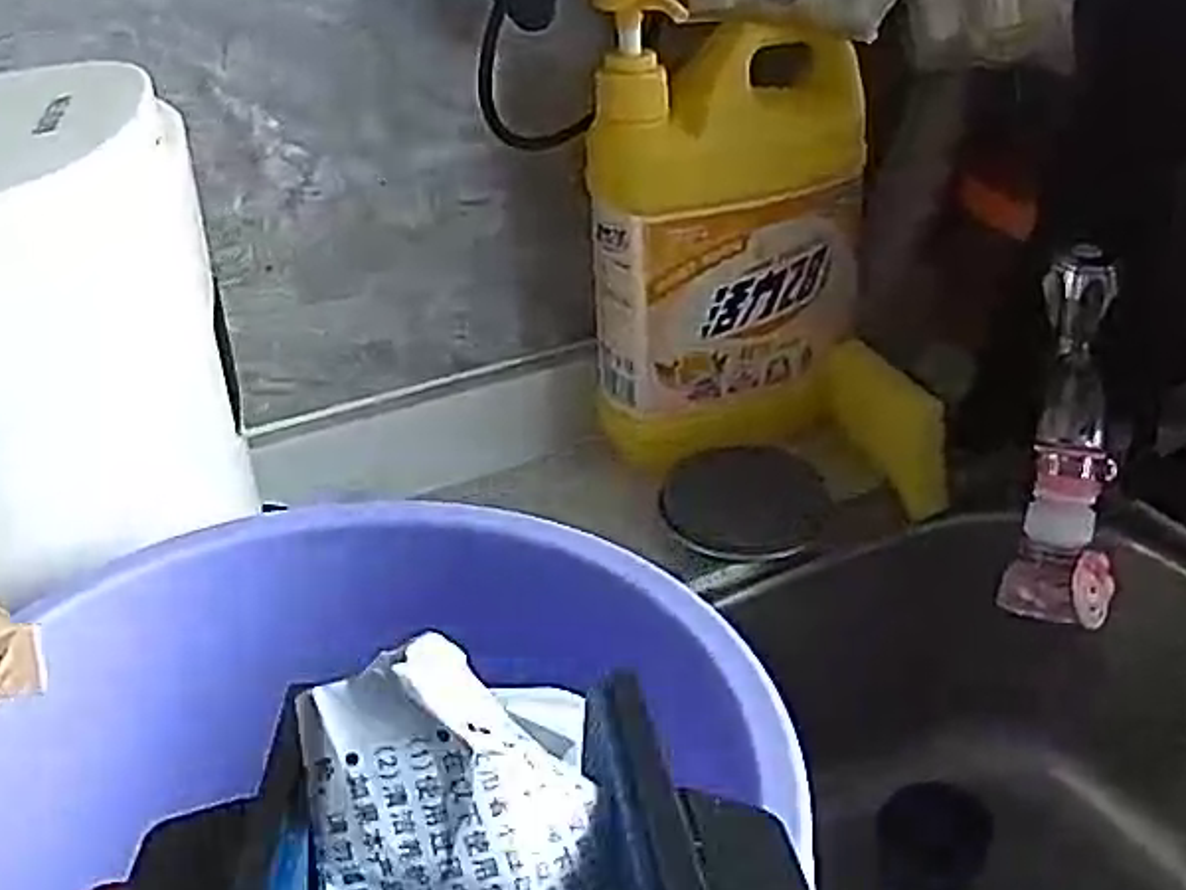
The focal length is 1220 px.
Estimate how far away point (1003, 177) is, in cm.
61.6
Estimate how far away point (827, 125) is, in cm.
55.2
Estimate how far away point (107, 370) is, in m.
0.307
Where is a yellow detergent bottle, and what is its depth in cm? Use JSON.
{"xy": [722, 178], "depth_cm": 53.6}
